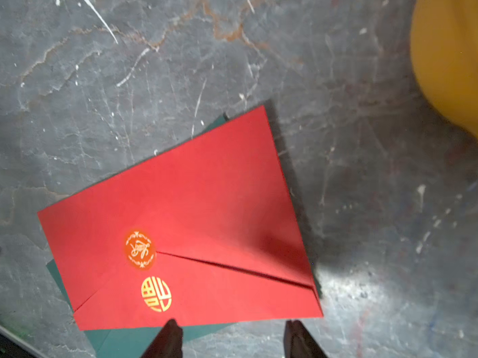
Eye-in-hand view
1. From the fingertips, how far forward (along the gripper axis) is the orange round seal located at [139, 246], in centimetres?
Roughly 7.0 cm
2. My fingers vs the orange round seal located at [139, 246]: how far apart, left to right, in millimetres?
Left 72 mm
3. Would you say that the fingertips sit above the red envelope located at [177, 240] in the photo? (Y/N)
N
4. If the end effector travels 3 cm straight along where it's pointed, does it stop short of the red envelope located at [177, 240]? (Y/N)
Y
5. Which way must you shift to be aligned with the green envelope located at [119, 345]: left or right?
Left
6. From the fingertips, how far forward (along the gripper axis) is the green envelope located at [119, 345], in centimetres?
Roughly 6.1 cm
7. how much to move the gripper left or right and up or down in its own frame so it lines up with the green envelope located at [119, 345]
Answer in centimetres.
Left 10.4 cm, down 10.7 cm
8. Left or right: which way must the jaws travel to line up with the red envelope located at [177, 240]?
Left
